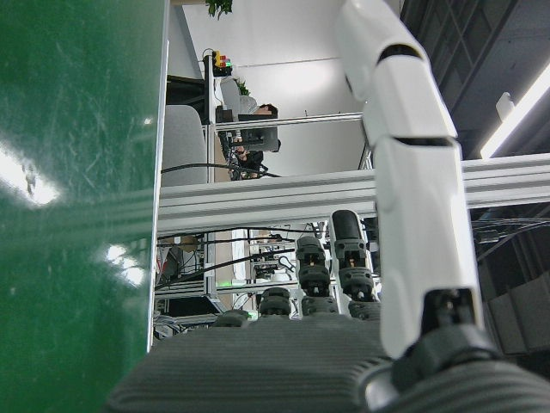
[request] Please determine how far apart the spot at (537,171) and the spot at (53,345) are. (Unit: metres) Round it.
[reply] 0.56 metres
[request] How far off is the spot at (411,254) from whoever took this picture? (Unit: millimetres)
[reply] 73 millimetres
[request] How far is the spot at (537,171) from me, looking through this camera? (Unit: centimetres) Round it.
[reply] 51 centimetres
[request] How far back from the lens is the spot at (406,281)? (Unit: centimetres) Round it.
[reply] 7 centimetres
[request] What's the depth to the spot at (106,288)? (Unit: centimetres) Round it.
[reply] 27 centimetres
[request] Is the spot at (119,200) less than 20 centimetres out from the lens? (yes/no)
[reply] No
